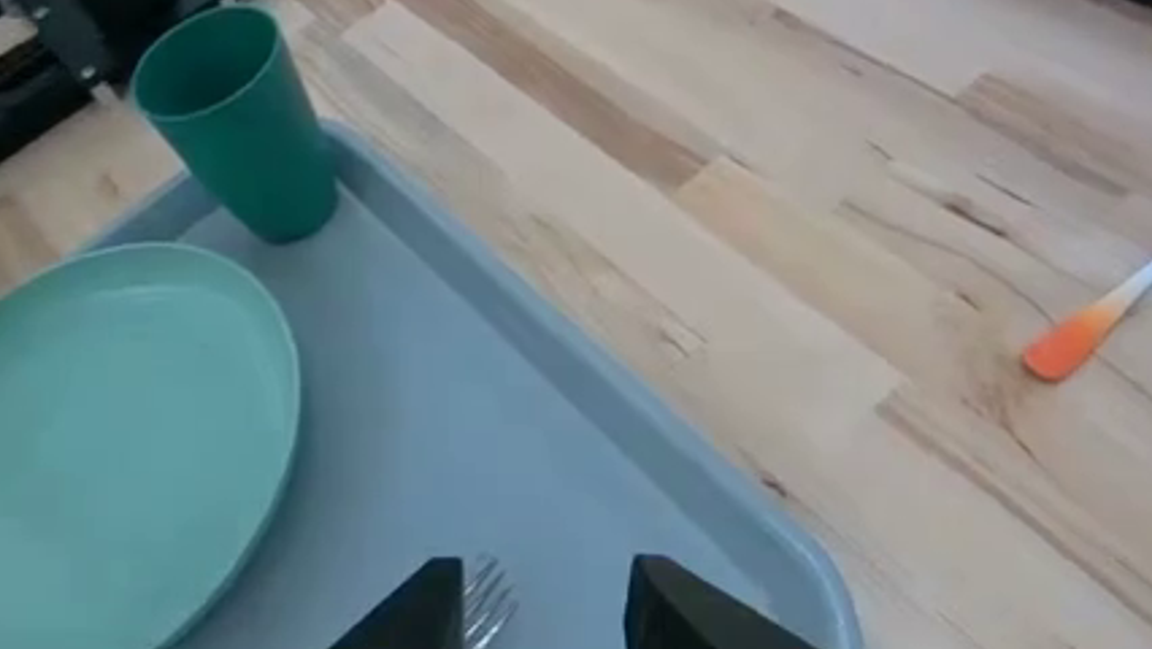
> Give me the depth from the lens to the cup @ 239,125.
413 millimeters
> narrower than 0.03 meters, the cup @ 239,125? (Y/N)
N
